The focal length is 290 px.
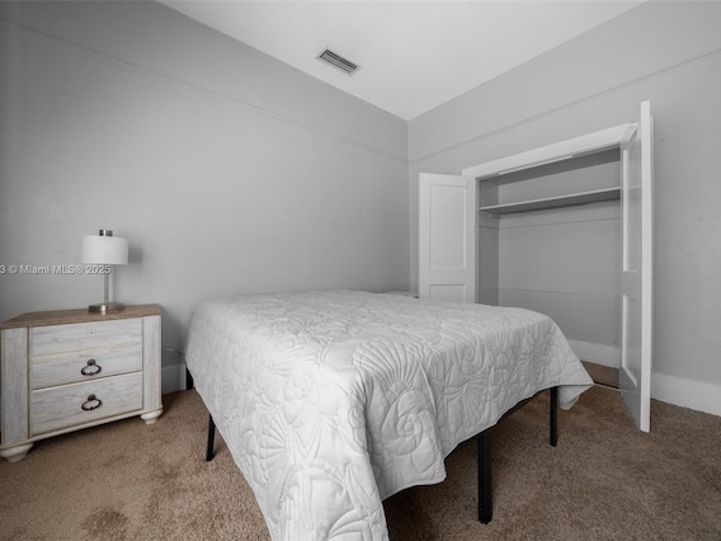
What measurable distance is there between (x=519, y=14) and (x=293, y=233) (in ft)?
8.44

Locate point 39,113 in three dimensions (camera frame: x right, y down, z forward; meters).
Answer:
(-1.96, -0.96, 1.75)

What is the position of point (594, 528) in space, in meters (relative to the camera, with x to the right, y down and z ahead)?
(0.83, 0.92, 1.07)

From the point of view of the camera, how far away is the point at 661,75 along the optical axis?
86.8 inches

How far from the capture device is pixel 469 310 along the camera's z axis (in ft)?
5.05

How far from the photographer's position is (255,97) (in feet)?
8.63

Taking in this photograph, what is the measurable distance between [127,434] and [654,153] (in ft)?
13.0

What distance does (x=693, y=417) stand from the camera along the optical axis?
1915 millimetres

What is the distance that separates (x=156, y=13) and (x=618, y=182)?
4.01 metres

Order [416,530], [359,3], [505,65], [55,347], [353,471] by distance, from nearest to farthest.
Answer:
1. [353,471]
2. [416,530]
3. [55,347]
4. [359,3]
5. [505,65]

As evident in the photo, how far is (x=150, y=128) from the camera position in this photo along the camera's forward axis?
2.12 m

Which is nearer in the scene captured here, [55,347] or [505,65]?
[55,347]

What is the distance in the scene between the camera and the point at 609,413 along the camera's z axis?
1959 mm

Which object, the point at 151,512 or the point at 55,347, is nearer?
the point at 151,512

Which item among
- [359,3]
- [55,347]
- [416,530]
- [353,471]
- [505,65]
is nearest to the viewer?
[353,471]

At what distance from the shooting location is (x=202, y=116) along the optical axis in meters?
2.34

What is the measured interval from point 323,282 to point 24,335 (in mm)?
2084

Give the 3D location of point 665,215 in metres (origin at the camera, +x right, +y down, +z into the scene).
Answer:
(2.21, -0.40, 2.19)

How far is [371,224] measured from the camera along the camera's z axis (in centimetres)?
352

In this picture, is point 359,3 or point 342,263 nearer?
point 359,3

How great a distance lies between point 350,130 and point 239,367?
9.92 ft

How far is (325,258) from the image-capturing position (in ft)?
10.1

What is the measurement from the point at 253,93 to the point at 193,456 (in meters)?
2.77
